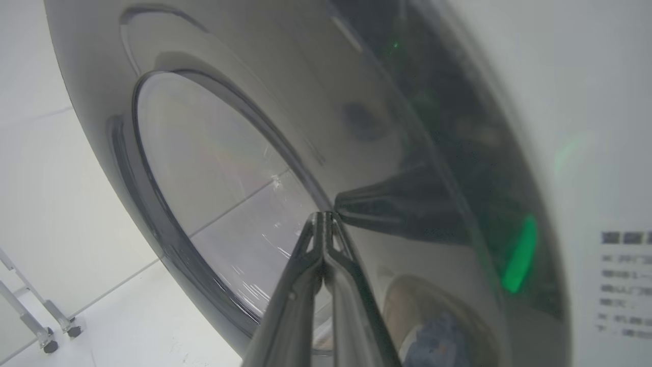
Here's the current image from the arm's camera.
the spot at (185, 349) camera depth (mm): 918
